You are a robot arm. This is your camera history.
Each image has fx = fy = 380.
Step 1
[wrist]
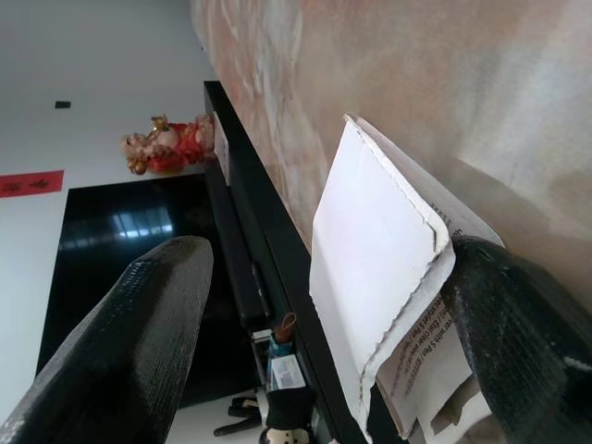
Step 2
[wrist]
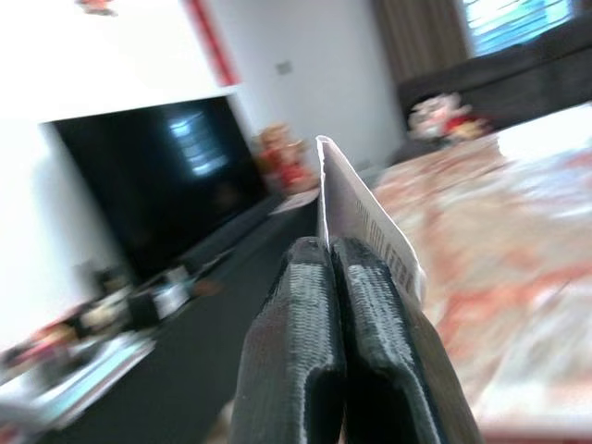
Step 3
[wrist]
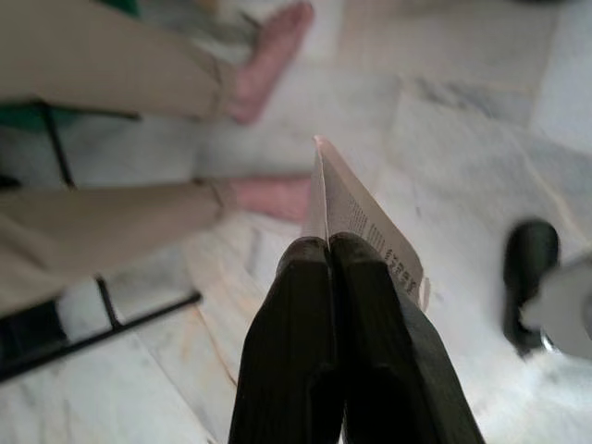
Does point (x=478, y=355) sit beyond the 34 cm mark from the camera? yes
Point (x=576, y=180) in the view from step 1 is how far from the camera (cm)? 7.7 cm, roughly.
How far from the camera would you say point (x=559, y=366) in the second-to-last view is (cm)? The depth is 23.9 cm.
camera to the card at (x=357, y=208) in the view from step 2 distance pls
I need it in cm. Somewhere near 12.3 cm.
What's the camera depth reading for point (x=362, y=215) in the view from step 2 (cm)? That's 12.3 cm.
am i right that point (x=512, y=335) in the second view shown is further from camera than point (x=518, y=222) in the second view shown no
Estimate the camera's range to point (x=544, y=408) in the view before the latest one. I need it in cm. Roughly 21.6 cm.
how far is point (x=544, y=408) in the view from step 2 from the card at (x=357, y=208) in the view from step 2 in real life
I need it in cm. approx 19.4 cm
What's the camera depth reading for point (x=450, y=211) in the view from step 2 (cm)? Estimated at 56.7 cm.
